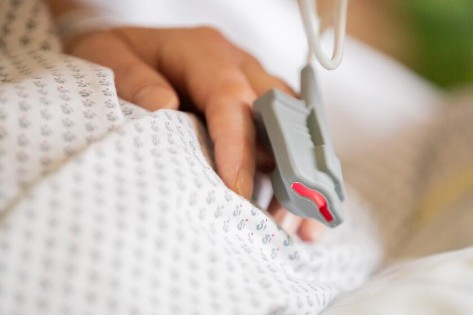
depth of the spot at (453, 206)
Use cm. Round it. Maybe 34 centimetres.
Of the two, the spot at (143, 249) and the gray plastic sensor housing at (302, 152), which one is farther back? The gray plastic sensor housing at (302, 152), I'd say.
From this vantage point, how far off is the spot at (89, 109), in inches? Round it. Around 9 inches.
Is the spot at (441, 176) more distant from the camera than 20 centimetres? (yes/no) Yes
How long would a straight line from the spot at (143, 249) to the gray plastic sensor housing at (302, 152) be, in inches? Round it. Close to 3 inches.
